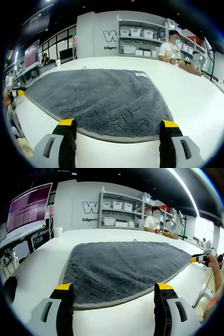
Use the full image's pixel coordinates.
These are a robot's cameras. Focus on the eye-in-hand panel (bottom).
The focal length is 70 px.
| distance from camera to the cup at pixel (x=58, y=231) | 496 mm |
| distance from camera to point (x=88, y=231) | 785 mm |
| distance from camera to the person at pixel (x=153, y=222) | 1356 mm |
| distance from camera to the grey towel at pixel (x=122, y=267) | 201 mm |
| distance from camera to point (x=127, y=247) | 354 mm |
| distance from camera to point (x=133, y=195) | 2441 mm |
